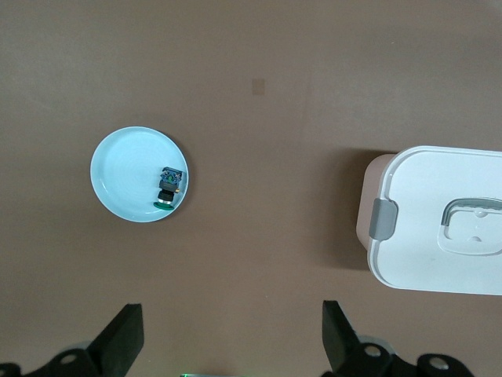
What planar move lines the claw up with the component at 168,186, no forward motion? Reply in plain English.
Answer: Go 15.2 cm left and 3.6 cm up.
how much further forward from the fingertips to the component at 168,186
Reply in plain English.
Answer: That'd be 41.7 cm.
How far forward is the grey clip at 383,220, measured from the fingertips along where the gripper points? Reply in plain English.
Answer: The grey clip at 383,220 is 31.3 cm ahead.
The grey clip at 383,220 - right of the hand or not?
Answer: Yep
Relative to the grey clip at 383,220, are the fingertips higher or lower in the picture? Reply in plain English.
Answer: In the picture, the fingertips appear lower than the grey clip at 383,220.
